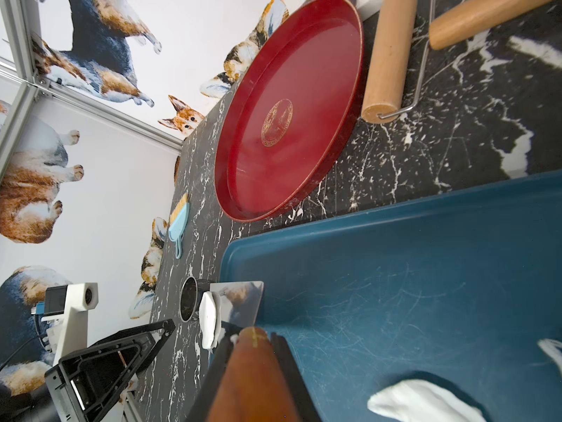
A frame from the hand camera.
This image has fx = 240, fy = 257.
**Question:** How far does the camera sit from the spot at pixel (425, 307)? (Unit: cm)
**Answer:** 17.0 cm or so.

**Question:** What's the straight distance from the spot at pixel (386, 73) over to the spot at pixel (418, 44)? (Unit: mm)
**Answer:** approx 47 mm

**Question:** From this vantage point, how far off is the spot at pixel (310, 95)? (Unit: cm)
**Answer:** I'd say 32.3 cm.

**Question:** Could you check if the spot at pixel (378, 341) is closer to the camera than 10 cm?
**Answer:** nope

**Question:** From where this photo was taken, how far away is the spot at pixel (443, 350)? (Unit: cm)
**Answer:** 15.8 cm from the camera.

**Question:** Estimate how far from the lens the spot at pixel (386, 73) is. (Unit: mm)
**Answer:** Close to 213 mm.

